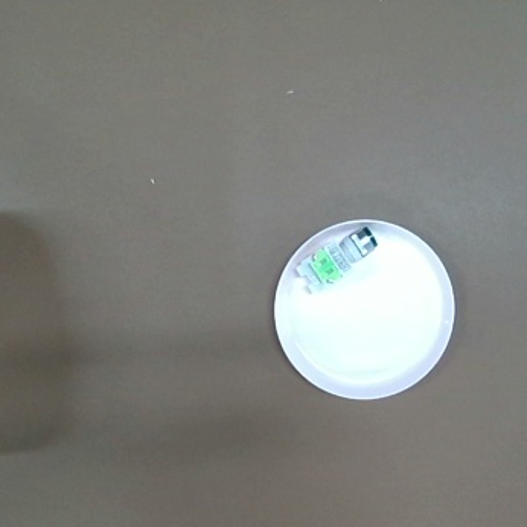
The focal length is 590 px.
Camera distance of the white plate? 62 cm
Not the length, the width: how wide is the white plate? 18 cm
